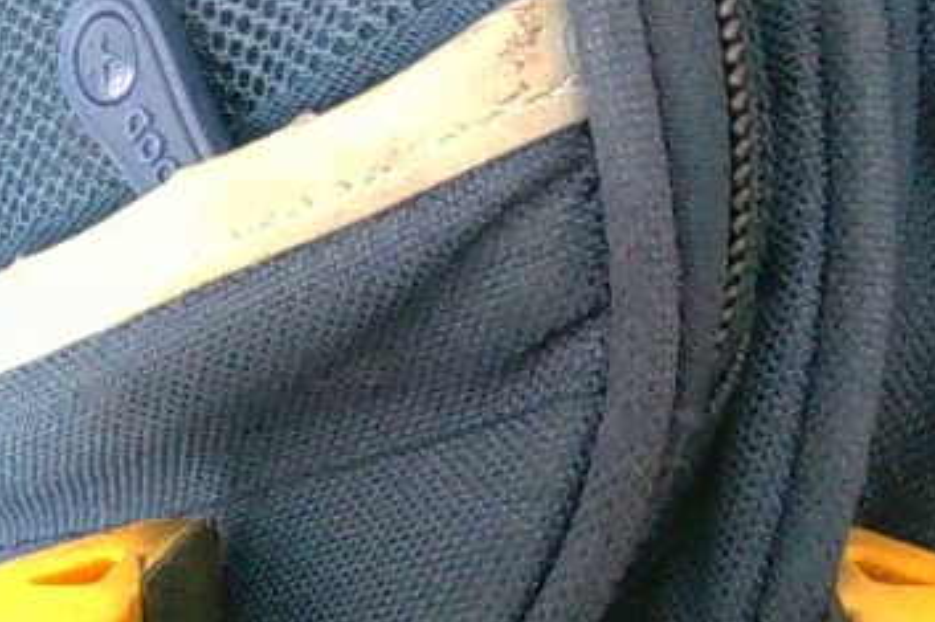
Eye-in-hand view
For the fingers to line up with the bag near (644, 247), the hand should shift 0.4in right.
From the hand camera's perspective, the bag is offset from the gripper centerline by 1.5in up.
